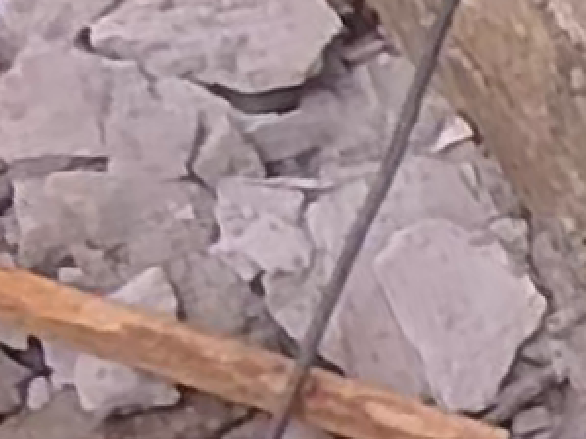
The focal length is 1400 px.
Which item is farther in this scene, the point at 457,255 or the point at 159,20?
the point at 159,20

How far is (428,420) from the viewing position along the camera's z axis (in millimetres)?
743

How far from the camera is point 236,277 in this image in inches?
31.73

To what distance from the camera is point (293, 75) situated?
86.7cm

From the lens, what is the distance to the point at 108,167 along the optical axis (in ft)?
2.764

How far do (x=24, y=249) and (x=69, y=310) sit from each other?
10.4 cm

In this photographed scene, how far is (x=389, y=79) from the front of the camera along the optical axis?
914mm

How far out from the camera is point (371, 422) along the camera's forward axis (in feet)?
2.418

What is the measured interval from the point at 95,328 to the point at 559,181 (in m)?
0.261

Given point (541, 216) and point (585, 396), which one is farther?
point (541, 216)

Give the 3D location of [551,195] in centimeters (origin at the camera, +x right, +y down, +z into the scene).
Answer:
(14.6, -1.4, 78.0)

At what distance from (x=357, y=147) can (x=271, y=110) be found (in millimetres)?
66

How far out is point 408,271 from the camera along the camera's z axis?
780mm

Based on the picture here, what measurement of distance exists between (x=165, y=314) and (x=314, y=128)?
16.6cm

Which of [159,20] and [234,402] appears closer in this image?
[234,402]

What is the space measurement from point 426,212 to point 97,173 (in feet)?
0.636

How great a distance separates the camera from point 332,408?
2.418 ft

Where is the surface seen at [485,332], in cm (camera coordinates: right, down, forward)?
(10.6, 6.2, 76.8)

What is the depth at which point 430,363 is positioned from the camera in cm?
75.9

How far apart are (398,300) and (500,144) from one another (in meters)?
0.118

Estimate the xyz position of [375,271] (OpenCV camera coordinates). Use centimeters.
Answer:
(4.6, 2.9, 77.5)
